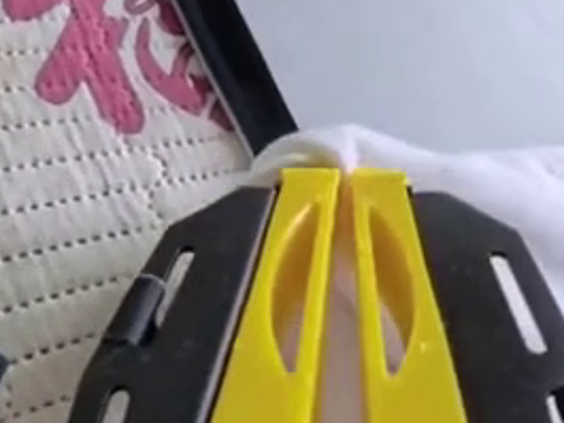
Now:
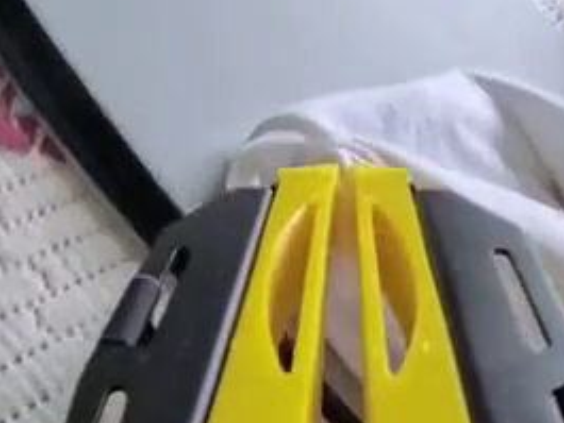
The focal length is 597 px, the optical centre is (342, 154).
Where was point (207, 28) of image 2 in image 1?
[374, 32]
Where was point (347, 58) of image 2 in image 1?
[489, 89]
